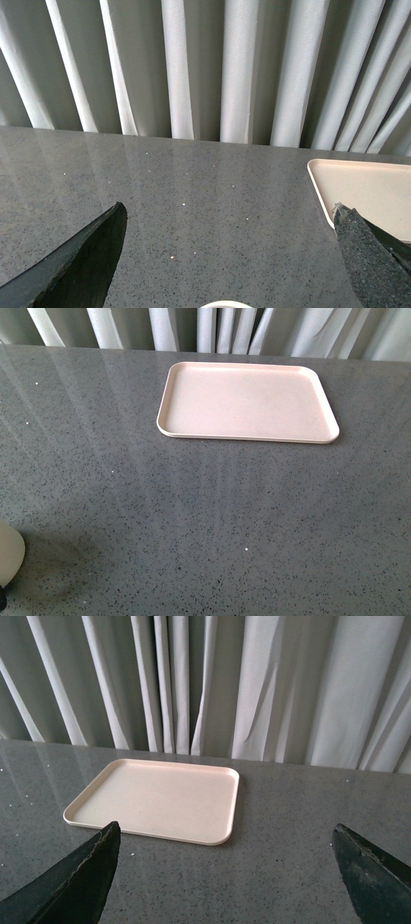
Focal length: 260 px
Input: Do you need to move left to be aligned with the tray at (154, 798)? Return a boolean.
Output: true
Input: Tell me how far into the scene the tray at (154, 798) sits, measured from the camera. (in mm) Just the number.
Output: 508
